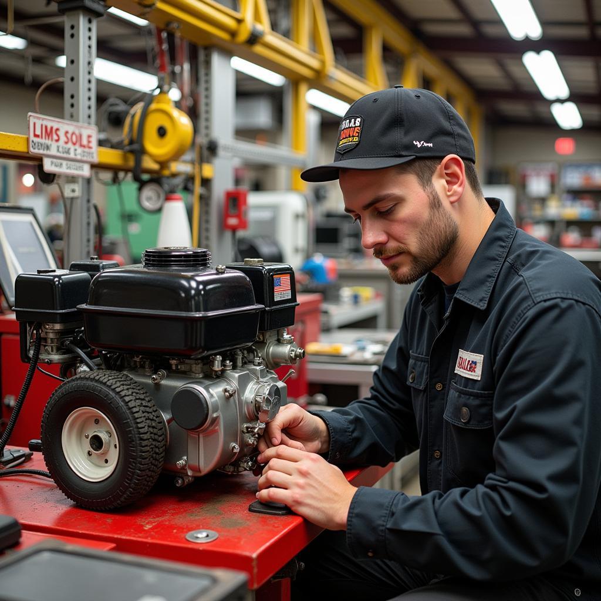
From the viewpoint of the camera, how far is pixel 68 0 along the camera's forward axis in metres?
1.91

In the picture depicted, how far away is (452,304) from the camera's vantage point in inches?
49.9

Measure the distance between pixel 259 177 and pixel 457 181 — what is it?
11566mm

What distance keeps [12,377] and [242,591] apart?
3.89 ft

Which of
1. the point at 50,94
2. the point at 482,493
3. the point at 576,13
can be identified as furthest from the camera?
the point at 50,94

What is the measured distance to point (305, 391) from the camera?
2576 mm

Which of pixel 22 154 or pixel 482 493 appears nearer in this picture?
pixel 482 493

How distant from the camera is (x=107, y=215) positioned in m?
7.86

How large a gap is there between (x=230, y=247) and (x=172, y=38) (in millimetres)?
3624

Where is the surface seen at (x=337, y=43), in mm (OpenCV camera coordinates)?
(373, -2574, 7043)

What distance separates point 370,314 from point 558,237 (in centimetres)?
711

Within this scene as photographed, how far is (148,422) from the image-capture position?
107cm

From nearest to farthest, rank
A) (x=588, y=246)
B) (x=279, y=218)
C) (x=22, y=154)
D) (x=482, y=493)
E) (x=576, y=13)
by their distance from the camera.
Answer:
(x=482, y=493) → (x=22, y=154) → (x=279, y=218) → (x=576, y=13) → (x=588, y=246)

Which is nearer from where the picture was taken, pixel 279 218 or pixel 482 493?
pixel 482 493

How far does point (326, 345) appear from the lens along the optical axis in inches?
118

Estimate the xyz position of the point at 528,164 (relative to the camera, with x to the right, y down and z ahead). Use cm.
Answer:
(385, -230, 1188)

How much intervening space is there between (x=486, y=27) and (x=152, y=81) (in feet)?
12.0

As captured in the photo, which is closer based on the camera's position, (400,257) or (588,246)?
(400,257)

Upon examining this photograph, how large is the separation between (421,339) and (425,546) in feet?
1.63

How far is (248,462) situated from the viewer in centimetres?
121

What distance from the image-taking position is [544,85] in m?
8.20

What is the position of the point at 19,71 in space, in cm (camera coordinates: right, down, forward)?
(-354, -288, 885)

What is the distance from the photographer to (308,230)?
4.31 metres
